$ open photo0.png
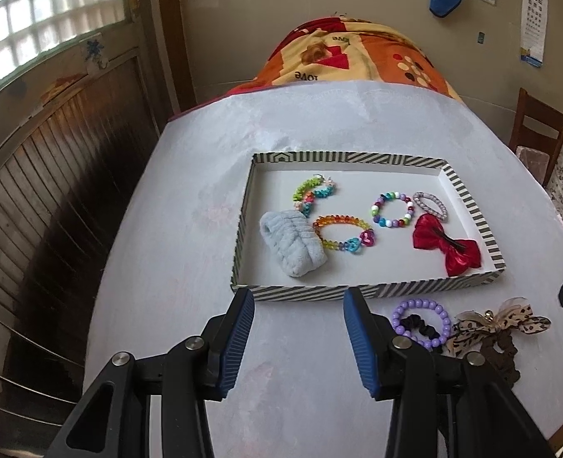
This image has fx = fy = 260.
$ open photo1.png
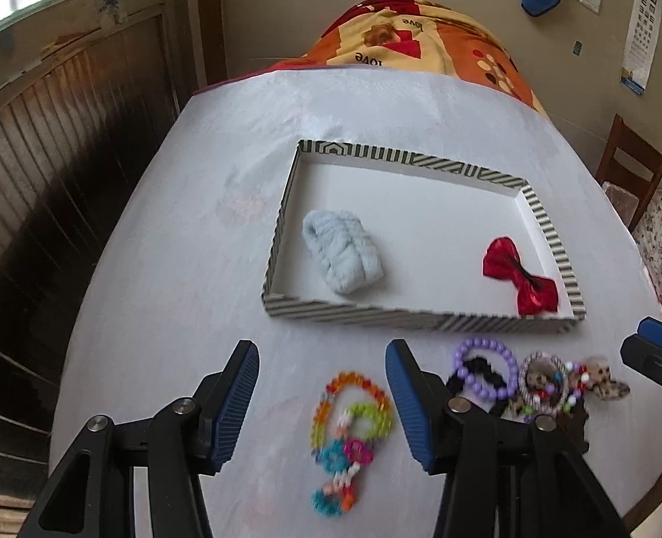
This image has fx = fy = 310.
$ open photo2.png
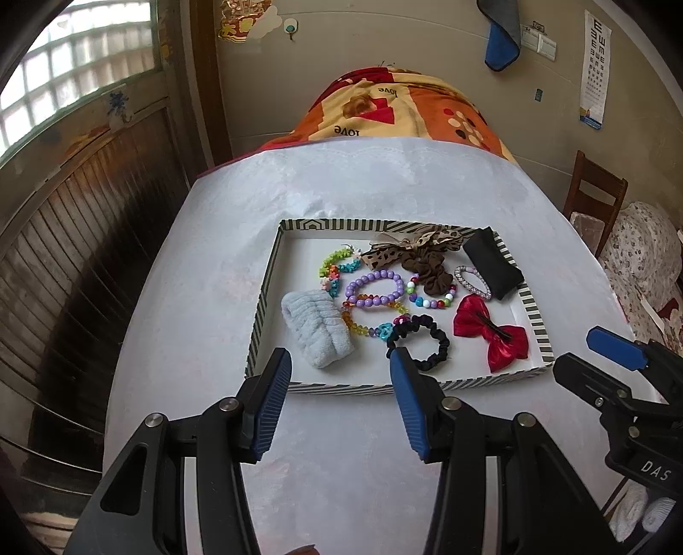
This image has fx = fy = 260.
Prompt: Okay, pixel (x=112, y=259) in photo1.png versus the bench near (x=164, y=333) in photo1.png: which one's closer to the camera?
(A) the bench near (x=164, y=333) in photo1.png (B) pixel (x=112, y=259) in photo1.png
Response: A

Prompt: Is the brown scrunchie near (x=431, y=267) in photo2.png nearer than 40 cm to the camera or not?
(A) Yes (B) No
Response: A

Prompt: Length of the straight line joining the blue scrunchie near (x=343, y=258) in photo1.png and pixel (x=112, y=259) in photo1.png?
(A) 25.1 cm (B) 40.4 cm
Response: A

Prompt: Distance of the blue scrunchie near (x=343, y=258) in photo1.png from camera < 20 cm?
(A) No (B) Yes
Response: A

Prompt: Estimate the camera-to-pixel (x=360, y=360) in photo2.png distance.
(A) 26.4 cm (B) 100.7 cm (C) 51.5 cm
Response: A

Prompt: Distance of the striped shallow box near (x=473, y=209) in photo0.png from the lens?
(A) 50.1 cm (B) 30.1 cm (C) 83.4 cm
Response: B

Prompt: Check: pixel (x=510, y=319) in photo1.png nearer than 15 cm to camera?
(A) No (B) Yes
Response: A

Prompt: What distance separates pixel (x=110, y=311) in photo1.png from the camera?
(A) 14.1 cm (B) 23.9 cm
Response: B

